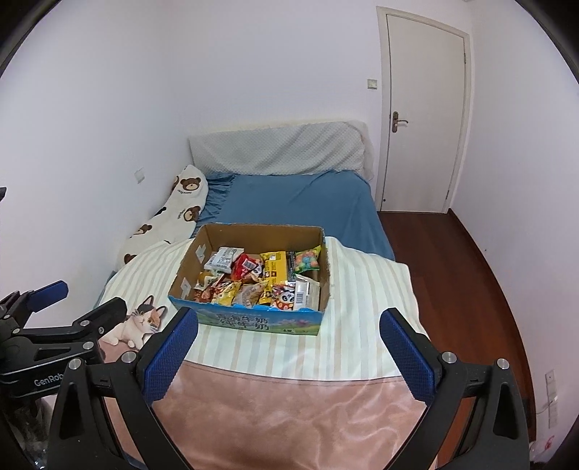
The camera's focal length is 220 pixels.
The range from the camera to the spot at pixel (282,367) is 42 cm.
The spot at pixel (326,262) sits 50 cm from the camera.
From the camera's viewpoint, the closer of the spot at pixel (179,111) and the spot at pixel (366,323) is the spot at pixel (366,323).
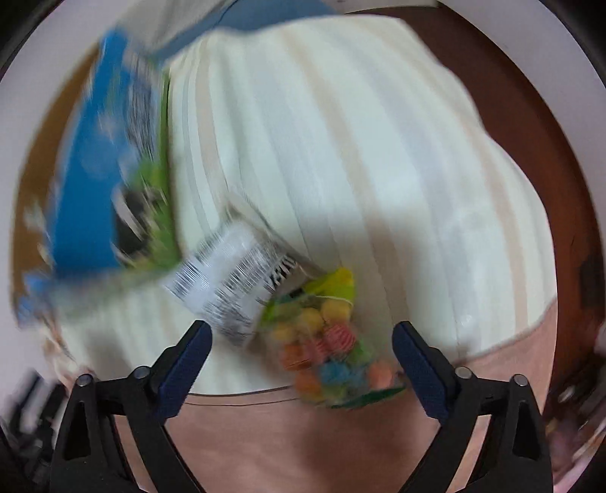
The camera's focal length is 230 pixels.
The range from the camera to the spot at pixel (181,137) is 17 cm.
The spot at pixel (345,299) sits 14 cm from the camera.
